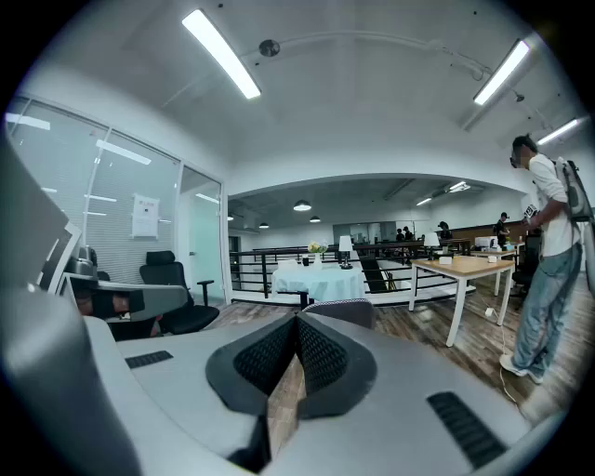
Query: Find which of the surface at (390, 139) and the surface at (301, 269) lies farther from the camera.
Result: The surface at (390, 139).
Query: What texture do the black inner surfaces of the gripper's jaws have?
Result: They have a textured, grid-like surface.
Query: Farther one, the surface at (343, 155) or the surface at (335, 202)?
Result: The surface at (335, 202).
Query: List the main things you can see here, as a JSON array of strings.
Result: ["gripper jaws", "person with a backpack", "wooden-topped table with white legs", "table with a pale cloth", "yellow flowers", "table lamps", "black office chair", "glass partition", "railing", "ceiling lights", "wood-look floor"]
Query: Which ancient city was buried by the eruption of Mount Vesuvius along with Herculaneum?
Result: Pompeii
Query: What is the depth value of the table located at (321, 278)?
Result: 1.20 m.
Query: Need the closer of the surface at (191, 298) and the surface at (232, 295) to the camera.
Result: The surface at (191, 298).
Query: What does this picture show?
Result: It is a fisheye view from a gripper in an open office space, with tables, chairs and a railing, and a person wearing a backpack standing on the right.
